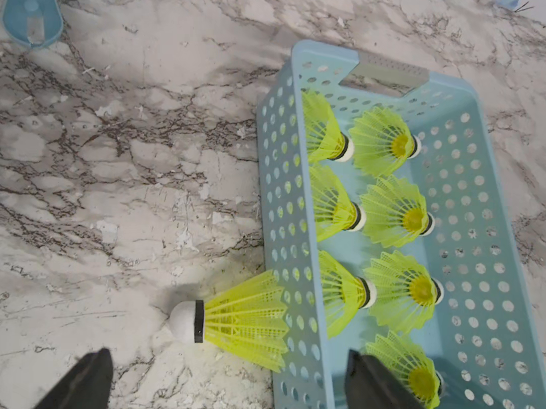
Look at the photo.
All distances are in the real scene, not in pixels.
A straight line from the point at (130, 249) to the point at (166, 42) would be 6.9 inches long.
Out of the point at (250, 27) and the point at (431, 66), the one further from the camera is the point at (431, 66).
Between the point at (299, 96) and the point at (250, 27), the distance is 5.6 inches.
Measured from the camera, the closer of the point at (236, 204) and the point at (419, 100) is the point at (236, 204).
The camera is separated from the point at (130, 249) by 9.5 inches.
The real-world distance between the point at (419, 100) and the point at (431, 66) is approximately 6.0 inches.
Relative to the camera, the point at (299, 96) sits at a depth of 9.5 inches.
